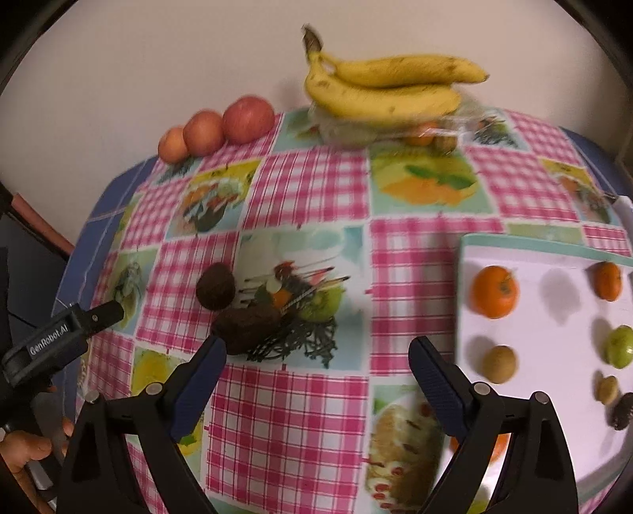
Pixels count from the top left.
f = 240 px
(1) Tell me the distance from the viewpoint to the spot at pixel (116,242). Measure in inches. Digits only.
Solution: 12.0
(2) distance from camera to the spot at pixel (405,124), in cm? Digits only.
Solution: 19.1
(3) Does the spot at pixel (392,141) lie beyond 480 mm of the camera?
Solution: no
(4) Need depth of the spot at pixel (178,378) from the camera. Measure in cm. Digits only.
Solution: 7.2
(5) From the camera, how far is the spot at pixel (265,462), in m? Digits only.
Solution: 0.136
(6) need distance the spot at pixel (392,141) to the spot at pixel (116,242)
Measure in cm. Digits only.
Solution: 43.3
